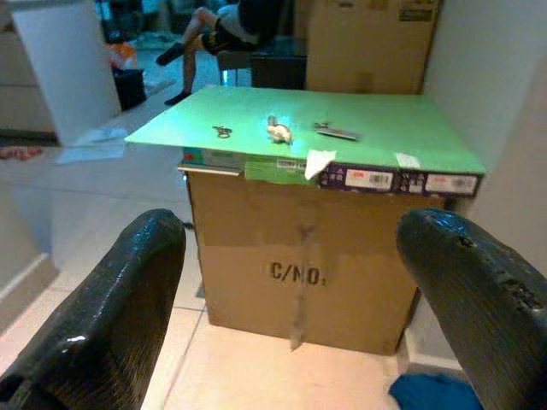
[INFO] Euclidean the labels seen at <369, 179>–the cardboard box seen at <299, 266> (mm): 286
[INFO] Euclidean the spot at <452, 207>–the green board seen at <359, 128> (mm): 230
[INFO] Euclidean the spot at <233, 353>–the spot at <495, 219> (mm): 674
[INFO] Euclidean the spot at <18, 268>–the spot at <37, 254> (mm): 69
